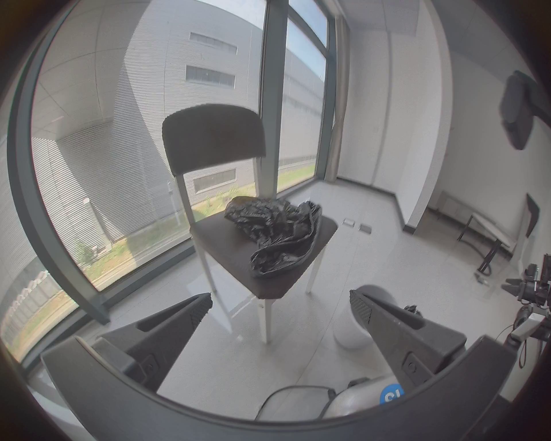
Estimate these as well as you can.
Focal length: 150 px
Determine whether the spot at pixel column 235, row 305 is located at a distance greater than 50 centimetres from the camera. True or false? -> True.
How much is the distance from the spot at pixel column 332, row 338 to the spot at pixel column 180, row 185? Give it in centimeters. Digits only. -> 84.1
Identify the one closer to the camera: the spot at pixel column 180, row 185 or the spot at pixel column 393, row 182. -> spot at pixel column 180, row 185
